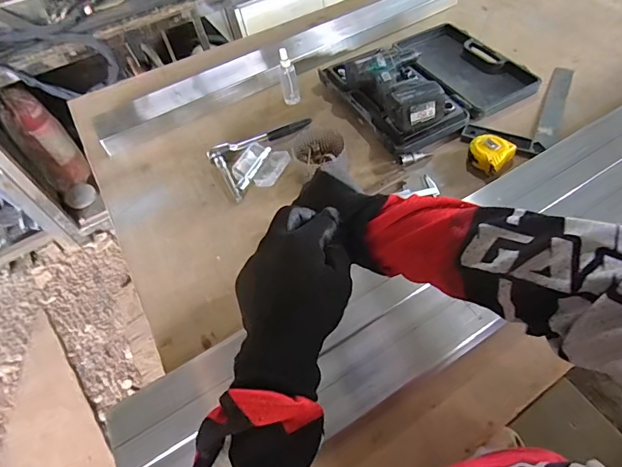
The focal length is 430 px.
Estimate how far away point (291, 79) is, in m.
1.012
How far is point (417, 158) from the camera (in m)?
0.900
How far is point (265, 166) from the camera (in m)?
0.897
